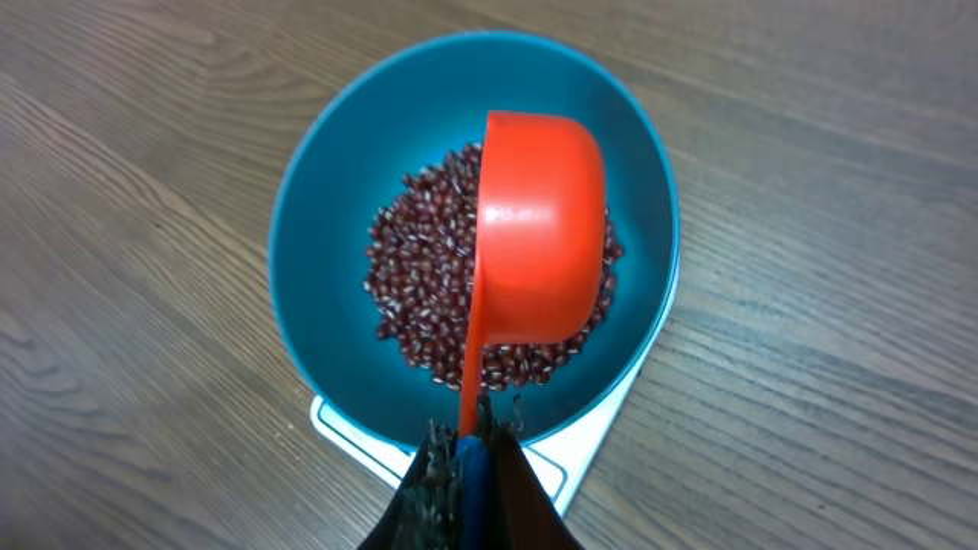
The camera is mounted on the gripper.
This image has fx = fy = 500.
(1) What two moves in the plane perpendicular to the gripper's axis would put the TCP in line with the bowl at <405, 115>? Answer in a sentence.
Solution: The gripper should go 1.5 inches to the left and 1.6 inches up.
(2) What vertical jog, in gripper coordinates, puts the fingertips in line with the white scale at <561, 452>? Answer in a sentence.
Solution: It's 4.4 inches down.
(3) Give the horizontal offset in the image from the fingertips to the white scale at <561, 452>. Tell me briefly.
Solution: Just about 1.5 inches to the right.
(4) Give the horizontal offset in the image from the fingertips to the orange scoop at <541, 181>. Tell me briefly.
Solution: Just about 0.5 inches to the right.
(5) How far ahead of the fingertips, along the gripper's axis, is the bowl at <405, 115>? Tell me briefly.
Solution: About 6.9 inches.
